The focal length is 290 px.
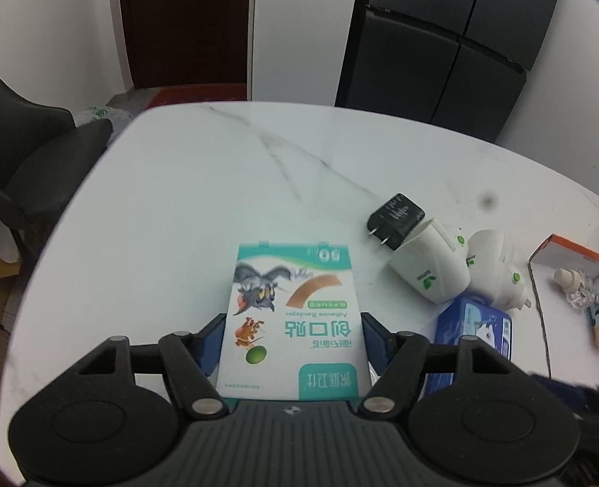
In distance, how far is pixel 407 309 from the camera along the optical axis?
0.698 ft

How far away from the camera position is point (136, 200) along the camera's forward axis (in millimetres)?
249

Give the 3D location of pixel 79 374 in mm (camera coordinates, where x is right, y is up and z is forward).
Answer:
(-65, -38, 61)

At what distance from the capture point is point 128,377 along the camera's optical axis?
0.06m

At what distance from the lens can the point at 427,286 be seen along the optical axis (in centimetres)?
20.2

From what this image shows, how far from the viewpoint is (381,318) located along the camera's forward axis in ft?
0.68

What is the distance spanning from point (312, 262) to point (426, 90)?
1.22 m

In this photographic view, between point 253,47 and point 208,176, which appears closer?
point 208,176

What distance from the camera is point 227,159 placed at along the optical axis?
0.29 m

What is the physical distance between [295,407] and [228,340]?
0.241 ft

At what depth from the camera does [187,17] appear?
1.36m

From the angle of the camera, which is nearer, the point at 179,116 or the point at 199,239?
the point at 199,239

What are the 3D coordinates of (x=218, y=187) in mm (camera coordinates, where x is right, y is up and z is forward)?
(-77, 54, 267)

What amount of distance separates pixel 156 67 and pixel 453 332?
90.94 inches

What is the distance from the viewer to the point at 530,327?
21.1 centimetres

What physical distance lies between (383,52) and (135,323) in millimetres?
1179

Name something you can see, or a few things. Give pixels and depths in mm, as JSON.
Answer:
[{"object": "bench", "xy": [218, 174], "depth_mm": 278}, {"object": "teal bandage box", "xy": [294, 318], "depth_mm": 135}]

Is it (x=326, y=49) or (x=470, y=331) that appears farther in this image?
(x=326, y=49)
